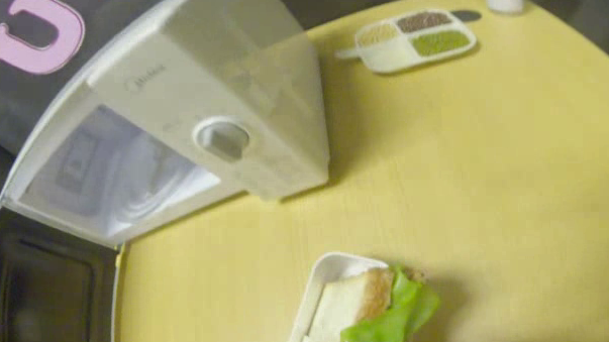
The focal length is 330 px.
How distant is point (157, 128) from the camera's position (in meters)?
0.237

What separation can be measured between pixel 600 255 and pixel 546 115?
16.9 cm

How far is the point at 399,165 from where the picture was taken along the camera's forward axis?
12.20 inches

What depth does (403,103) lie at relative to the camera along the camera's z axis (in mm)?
354

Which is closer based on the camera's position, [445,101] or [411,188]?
[411,188]

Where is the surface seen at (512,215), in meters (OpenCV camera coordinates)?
(0.172, 0.034, 0.228)

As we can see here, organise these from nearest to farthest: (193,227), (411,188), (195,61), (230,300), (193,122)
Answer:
1. (195,61)
2. (193,122)
3. (411,188)
4. (230,300)
5. (193,227)

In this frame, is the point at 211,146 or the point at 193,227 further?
the point at 193,227

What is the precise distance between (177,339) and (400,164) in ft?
1.161

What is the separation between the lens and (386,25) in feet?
1.471

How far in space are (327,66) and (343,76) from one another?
1.89 inches

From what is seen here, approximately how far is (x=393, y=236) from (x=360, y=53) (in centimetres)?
30.4

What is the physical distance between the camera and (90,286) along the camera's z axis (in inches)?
15.74

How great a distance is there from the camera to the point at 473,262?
0.730 feet

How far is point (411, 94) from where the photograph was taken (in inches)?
14.04

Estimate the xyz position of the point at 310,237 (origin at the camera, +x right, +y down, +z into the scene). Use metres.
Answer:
(0.006, 0.074, 0.313)

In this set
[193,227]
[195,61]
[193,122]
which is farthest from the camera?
[193,227]

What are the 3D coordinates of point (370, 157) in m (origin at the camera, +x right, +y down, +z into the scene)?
(0.067, -0.017, 0.333)

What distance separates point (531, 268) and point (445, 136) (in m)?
0.167

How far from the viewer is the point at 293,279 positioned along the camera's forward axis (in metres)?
0.296

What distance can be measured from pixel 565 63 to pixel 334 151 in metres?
0.317

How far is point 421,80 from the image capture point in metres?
0.363

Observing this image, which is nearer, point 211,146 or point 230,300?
point 211,146
